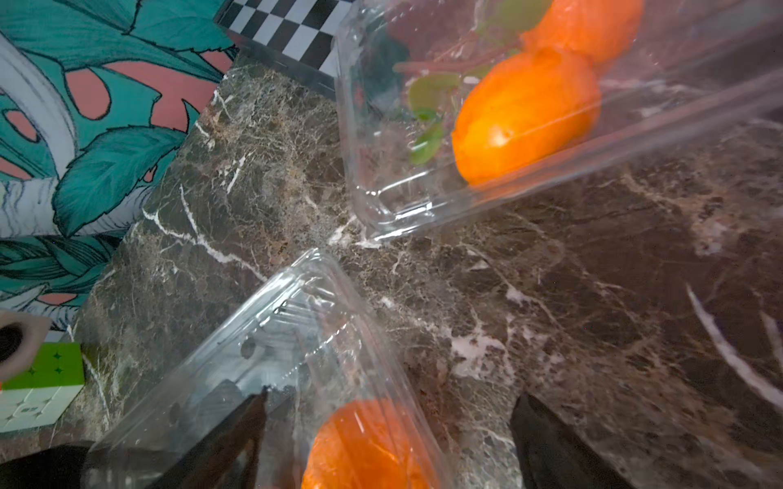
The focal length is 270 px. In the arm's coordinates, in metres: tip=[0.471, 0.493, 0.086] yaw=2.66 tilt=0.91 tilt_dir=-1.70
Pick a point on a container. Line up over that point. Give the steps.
Container: pixel (697, 75)
Spot straight below the gripper: (436, 392)
Gap right in the image ≈ 0.145 m
Gap up in the image ≈ 0.140 m
Image right, in the arm's axes = (cos(yaw), sin(yaw)) = (cos(2.66), sin(2.66)) = (-0.886, 0.463)
Image up, in the arm's axes = (-sin(yaw), cos(yaw)) = (-0.463, -0.886)
Move = gap right * image right + gap up * image up = 0.145 * (-0.886, 0.463) + 0.140 * (-0.463, -0.886) = (-0.193, -0.057) m
Target = tip + move = (0.471, 0.493) + (-0.193, -0.057) = (0.278, 0.436) m
Length of the move = sqrt((-0.193)^2 + (-0.057)^2) = 0.201 m
Lined up to begin with (within 0.02 m)? 0.201 >= 0.02, so no
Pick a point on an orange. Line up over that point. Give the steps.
Orange: pixel (531, 107)
Spot straight below the gripper: (436, 392)
Gap right in the image ≈ 0.060 m
Gap up in the image ≈ 0.096 m
Image right, in the arm's axes = (cos(yaw), sin(yaw)) = (cos(2.66), sin(2.66)) = (-0.886, 0.463)
Image up, in the arm's axes = (-sin(yaw), cos(yaw)) = (-0.463, -0.886)
Move = gap right * image right + gap up * image up = 0.060 * (-0.886, 0.463) + 0.096 * (-0.463, -0.886) = (-0.098, -0.057) m
Target = tip + move = (0.471, 0.493) + (-0.098, -0.057) = (0.373, 0.436) m
Length of the move = sqrt((-0.098)^2 + (-0.057)^2) = 0.113 m
Lined up to begin with (within 0.02 m)? 0.113 >= 0.02, so no
